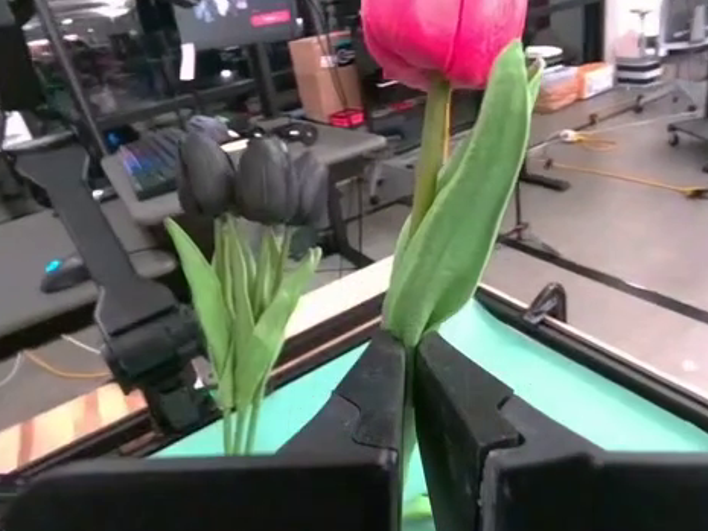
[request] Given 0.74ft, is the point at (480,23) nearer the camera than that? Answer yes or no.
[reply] yes
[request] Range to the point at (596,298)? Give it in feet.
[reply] Roughly 6.6ft.
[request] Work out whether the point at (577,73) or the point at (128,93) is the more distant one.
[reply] It's the point at (577,73).
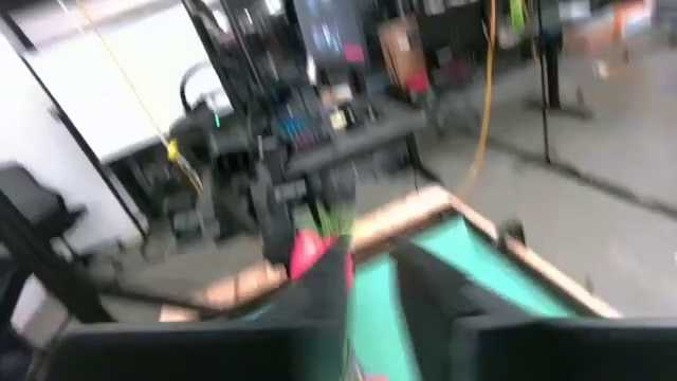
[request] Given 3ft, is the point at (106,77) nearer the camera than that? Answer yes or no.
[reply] no
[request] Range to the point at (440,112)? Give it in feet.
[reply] Roughly 11.7ft.
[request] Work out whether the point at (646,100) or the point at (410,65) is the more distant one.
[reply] It's the point at (646,100).
